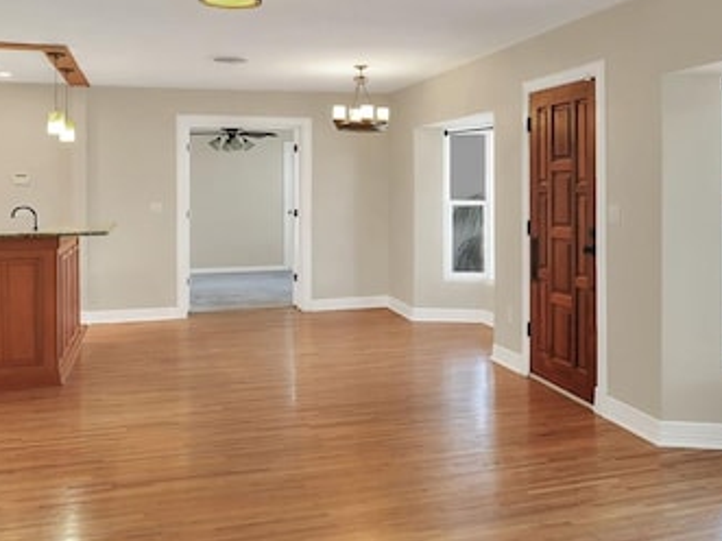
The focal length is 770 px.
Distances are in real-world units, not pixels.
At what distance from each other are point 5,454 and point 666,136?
3961 millimetres

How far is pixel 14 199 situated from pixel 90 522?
18.7ft

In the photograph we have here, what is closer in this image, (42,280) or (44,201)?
(42,280)

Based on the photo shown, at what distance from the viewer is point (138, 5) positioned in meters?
4.55

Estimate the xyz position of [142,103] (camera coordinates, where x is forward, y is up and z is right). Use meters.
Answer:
(8.35, 1.80, -2.32)

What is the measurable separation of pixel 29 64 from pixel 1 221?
6.56ft

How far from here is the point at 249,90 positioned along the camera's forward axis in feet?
28.1

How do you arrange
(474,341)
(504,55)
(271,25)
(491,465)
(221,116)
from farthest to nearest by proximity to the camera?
(221,116) → (474,341) → (504,55) → (271,25) → (491,465)

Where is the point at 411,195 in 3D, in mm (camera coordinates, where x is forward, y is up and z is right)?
(8337, 821, 552)

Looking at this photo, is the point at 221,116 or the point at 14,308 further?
the point at 221,116

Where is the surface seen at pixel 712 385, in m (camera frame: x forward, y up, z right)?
(4.21, -0.63, 1.94)

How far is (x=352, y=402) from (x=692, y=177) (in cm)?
256

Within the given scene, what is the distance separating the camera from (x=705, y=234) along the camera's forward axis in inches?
165

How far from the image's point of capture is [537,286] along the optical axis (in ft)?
18.8

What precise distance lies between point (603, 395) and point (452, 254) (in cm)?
367

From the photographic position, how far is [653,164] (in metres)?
4.24

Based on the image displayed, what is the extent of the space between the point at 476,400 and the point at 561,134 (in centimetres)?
192

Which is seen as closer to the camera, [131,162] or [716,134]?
[716,134]

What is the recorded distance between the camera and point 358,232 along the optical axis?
9.11 m

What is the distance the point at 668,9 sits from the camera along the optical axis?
13.2 ft

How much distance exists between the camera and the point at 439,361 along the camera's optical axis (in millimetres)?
6398

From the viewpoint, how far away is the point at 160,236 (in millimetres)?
8518

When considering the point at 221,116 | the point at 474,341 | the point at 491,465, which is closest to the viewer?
the point at 491,465
